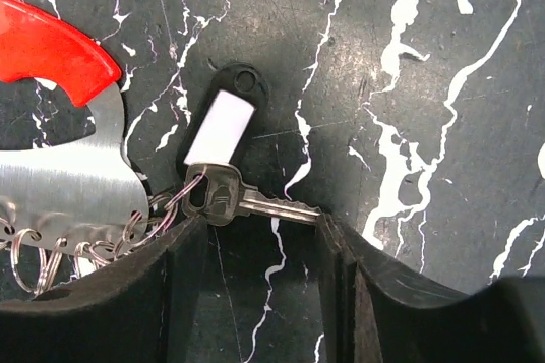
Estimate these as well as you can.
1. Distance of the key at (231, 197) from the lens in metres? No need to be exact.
about 0.15 meters
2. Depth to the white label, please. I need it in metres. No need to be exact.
about 0.14 meters
